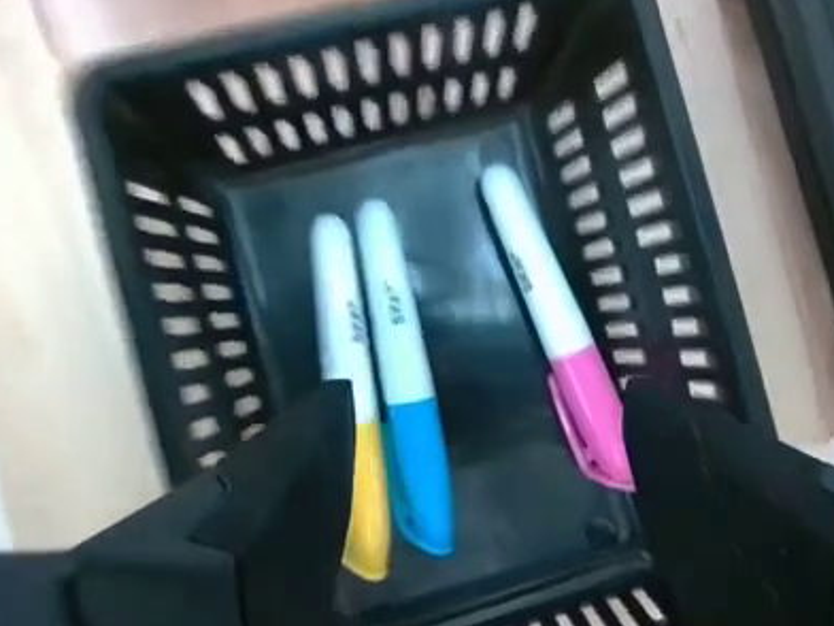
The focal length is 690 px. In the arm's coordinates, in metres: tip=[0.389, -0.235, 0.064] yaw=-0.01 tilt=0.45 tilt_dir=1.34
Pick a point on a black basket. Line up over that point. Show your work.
Black basket: pixel (262, 126)
Going straight down, the gripper lands at: (436, 373)
Gap right in the image ≈ -0.042 m
Gap up in the image ≈ 0.057 m
Image right, in the arm's axes = (cos(yaw), sin(yaw)) = (cos(-0.01), sin(-0.01)) = (1.000, -0.010)
Image up, in the arm's axes = (-sin(yaw), cos(yaw)) = (0.010, 1.000)
Move = gap right · image right + gap up · image up = -0.042 · (1.000, -0.010) + 0.057 · (0.010, 1.000) = (-0.041, 0.057) m
Target = tip + move = (0.389, -0.235) + (-0.041, 0.057) = (0.348, -0.178) m
Length of the move = √((-0.041)² + 0.057²) = 0.070 m
Lined up already (within 0.02 m)? 0.070 ≥ 0.02, so no
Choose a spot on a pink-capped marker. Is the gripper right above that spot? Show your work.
Pink-capped marker: pixel (588, 407)
Going straight down, the gripper lands at: (436, 373)
Gap right in the image ≈ 0.036 m
Gap up in the image ≈ -0.009 m
Image right, in the arm's axes = (cos(yaw), sin(yaw)) = (cos(-0.01), sin(-0.01)) = (1.000, -0.010)
Image up, in the arm's axes = (-sin(yaw), cos(yaw)) = (0.010, 1.000)
Move = gap right · image right + gap up · image up = 0.036 · (1.000, -0.010) + (-0.009) · (0.010, 1.000) = (0.036, -0.009) m
Target = tip + move = (0.389, -0.235) + (0.036, -0.009) = (0.425, -0.244) m
Length of the move = √(0.036² + (-0.009)²) = 0.037 m
Lined up (within 0.02 m)? 0.037 ≥ 0.02, so no
